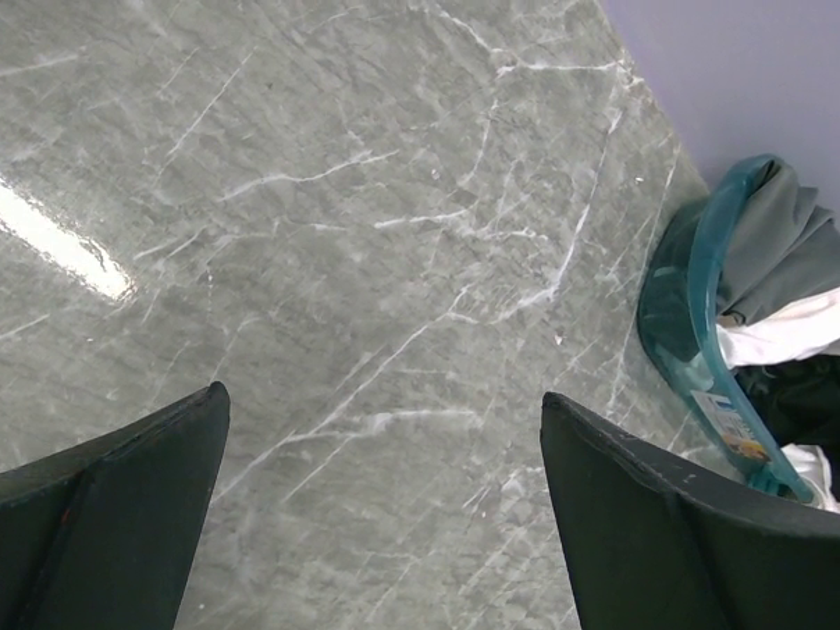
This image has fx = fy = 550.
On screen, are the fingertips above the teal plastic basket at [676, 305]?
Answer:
no
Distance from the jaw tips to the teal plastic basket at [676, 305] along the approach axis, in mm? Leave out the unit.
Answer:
258
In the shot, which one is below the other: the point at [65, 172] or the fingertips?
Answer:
the fingertips
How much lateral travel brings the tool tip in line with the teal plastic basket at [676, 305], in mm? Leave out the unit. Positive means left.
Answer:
-250
